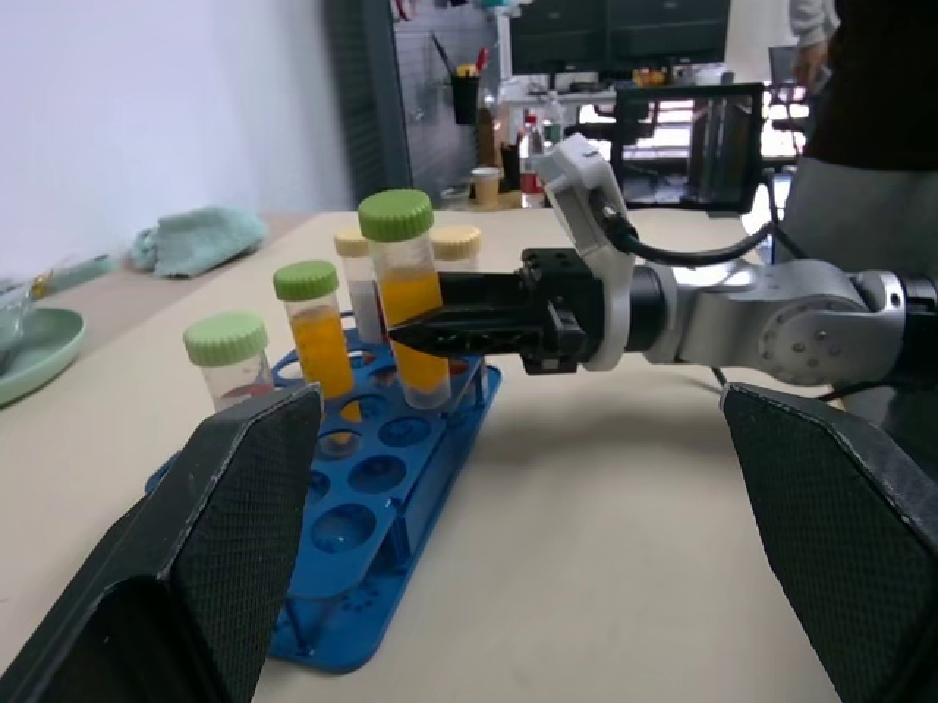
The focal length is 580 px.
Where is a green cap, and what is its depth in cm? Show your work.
Pixel: (392, 216)
Edge pixels: (359, 216), (433, 216)
Apparent size = 433 - 359 = 74 px
Real size ~ 3.4 cm
Depth = focal length * real size / apparent size = 580 * 3.4 / 74 = 26.6 cm
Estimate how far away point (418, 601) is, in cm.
26.2
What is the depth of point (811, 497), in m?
0.08
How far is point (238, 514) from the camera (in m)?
0.07
